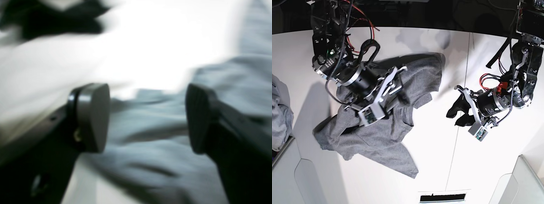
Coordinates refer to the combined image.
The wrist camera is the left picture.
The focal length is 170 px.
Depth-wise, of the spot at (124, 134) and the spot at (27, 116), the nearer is the spot at (124, 134).
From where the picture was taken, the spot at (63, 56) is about 0.36m away.
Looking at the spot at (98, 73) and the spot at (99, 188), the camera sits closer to the spot at (99, 188).
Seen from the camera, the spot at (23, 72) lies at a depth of 0.36m.
